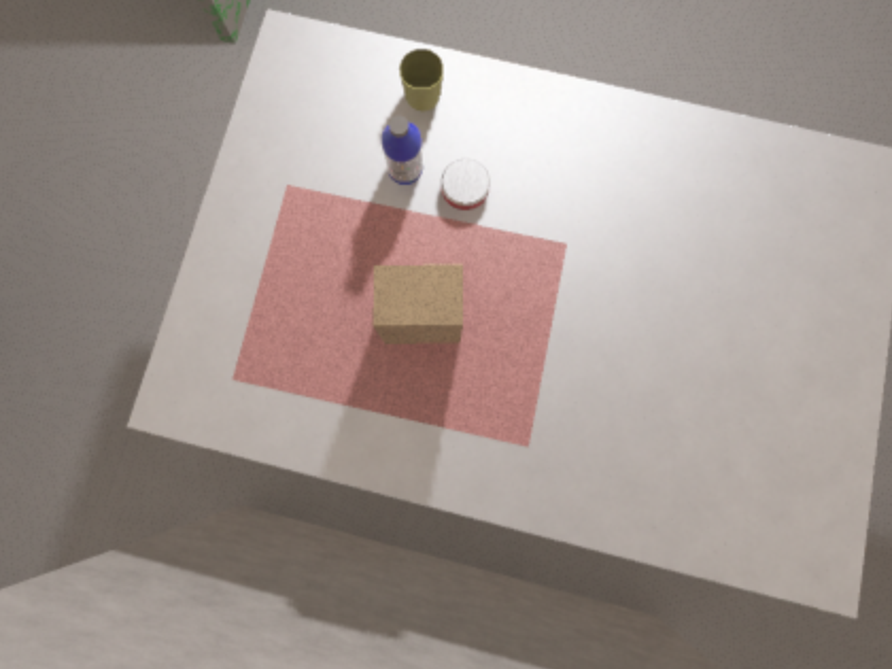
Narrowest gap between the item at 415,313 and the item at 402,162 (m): 0.192 m
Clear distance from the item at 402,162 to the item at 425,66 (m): 0.073 m
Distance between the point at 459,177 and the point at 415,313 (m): 0.319 m
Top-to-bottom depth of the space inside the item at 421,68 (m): 0.091 m
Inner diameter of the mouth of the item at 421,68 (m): 0.073 m
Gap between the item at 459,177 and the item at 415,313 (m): 0.144 m
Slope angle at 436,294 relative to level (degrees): 0°
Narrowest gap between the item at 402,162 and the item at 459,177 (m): 0.037 m
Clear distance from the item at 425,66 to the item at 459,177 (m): 0.114 m
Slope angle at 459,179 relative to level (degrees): 0°
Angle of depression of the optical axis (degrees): 82°
